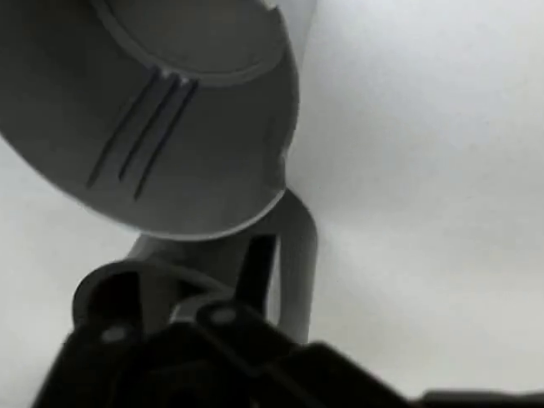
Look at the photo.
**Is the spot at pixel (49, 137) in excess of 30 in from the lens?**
No

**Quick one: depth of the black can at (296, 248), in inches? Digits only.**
17.2

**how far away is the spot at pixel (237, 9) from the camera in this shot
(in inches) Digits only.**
15.6

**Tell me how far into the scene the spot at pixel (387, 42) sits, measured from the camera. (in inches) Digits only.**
15.5

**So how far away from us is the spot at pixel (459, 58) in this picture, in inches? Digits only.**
15.4

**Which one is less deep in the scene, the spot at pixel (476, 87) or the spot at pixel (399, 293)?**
spot at pixel (476, 87)

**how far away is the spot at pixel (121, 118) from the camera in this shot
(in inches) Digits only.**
14.7

